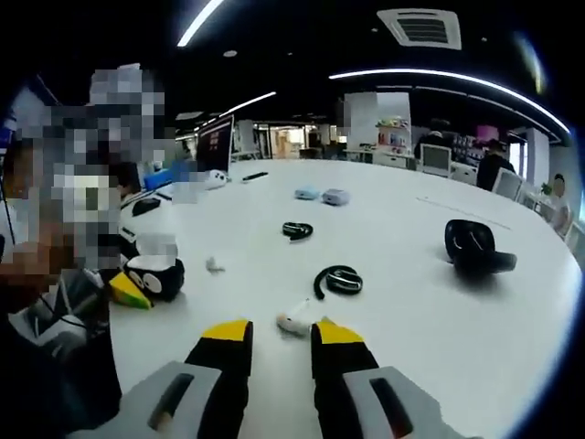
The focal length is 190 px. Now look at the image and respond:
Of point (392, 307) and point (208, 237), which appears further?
point (208, 237)

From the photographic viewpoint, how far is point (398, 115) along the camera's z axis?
9.196 feet

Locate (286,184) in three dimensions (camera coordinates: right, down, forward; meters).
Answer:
(0.003, -0.138, 0.553)

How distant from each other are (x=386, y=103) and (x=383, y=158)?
5.631ft

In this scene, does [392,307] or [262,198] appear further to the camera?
[262,198]

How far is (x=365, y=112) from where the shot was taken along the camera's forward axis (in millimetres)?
4068

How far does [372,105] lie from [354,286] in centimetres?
543.5

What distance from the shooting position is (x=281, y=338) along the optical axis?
120mm

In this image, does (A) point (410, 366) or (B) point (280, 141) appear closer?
(A) point (410, 366)

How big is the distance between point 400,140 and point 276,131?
11.665ft

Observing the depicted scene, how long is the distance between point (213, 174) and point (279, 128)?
5.326 metres

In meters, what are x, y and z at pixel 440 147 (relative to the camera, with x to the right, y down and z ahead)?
(1.883, -1.021, 1.616)

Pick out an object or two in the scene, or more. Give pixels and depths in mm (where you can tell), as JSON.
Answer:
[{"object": "blue case", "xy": [306, 193], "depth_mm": 397}, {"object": "grey case", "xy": [336, 196], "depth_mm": 354}, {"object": "black pouch", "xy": [476, 247]}]

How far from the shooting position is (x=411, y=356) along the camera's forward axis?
0.088 m

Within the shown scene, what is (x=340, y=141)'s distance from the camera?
4914mm

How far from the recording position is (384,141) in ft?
10.274

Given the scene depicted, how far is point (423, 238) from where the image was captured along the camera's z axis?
0.220m

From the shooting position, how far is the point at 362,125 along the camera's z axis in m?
4.287
